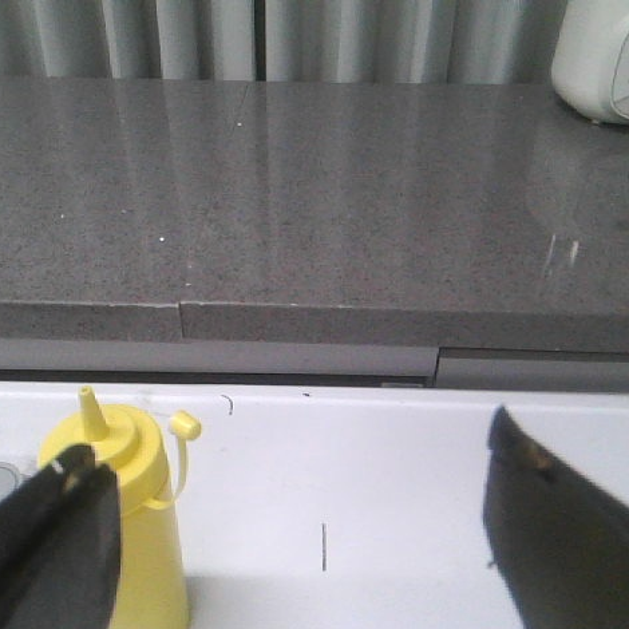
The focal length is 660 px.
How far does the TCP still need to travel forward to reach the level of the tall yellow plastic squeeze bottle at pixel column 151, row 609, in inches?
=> 7.3in
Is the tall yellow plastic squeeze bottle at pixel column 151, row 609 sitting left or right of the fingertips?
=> left
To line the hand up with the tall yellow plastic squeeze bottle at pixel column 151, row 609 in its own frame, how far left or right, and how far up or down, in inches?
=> left by 3.0in, down by 8.4in
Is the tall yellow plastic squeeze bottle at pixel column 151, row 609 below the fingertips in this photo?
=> yes
